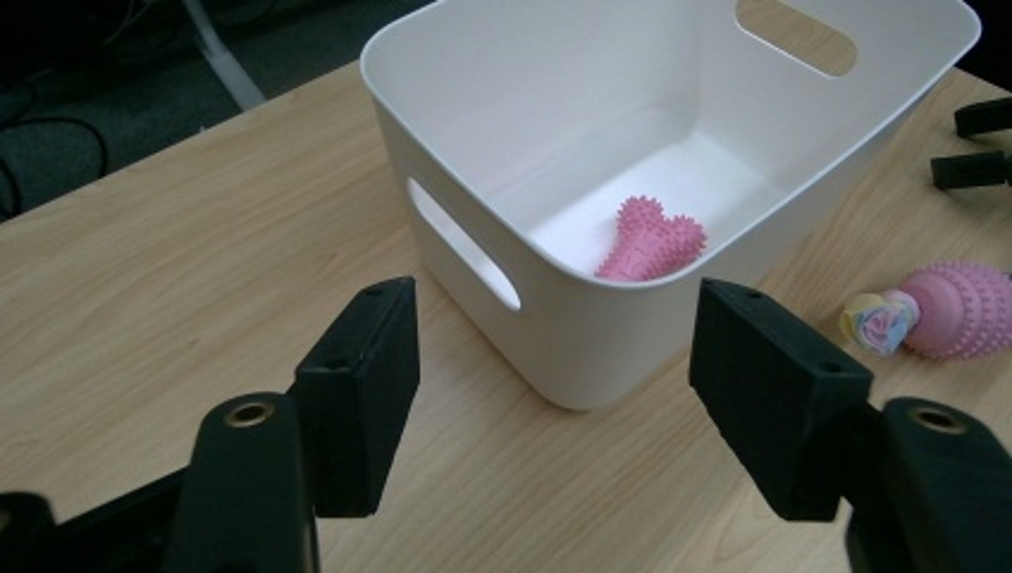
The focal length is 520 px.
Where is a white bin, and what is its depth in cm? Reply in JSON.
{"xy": [564, 106], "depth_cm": 36.0}
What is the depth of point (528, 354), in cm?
25.3
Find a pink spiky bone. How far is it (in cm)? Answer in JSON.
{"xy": [659, 242], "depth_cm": 31.2}
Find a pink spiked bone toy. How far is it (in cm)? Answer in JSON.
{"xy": [943, 316], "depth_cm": 27.6}
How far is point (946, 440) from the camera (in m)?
0.060
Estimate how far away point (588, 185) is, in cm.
37.5
